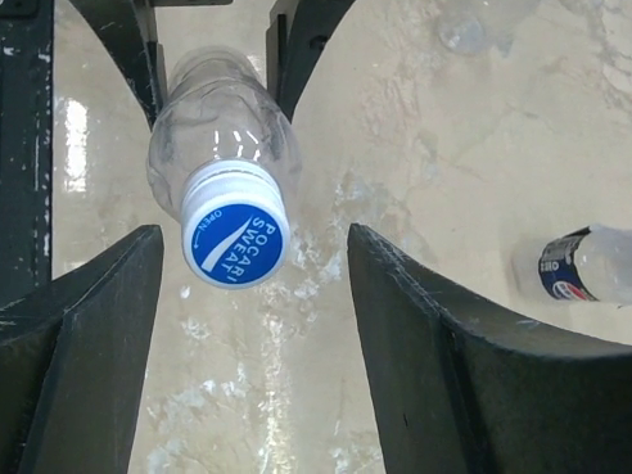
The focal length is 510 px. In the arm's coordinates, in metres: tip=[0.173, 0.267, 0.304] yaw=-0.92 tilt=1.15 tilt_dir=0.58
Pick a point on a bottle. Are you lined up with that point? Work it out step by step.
Bottle: pixel (225, 156)
Where the gripper would land, going straight down: (254, 234)
Error right in the picture ≈ -0.010 m
Error up in the picture ≈ 0.024 m
Picture right, in the arm's axes = (cos(yaw), sin(yaw)) = (cos(-0.92), sin(-0.92)) = (0.606, -0.796)
Picture up, in the arm's axes = (-sin(yaw), cos(yaw)) = (0.796, 0.606)
Move = error right * picture right + error up * picture up = -0.010 * (0.606, -0.796) + 0.024 * (0.796, 0.606) = (0.013, 0.023) m
Goal = tip + move = (0.173, 0.267) + (0.013, 0.023) = (0.186, 0.290) m
Length of the move = sqrt(0.013^2 + 0.023^2) = 0.026 m
Lined up (within 0.02 m)? 0.026 >= 0.02, so no
